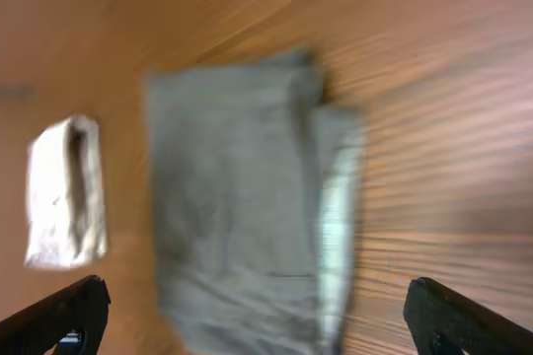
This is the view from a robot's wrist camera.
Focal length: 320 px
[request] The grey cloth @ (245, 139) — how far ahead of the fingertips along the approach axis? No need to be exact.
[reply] 23 centimetres.
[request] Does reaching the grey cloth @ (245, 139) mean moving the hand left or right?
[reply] Left.
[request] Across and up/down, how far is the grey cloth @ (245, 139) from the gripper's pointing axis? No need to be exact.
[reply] 1 centimetre left, then 3 centimetres down.
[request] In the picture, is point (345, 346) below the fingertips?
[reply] Yes.
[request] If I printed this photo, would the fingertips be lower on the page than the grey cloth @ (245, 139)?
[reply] Yes.
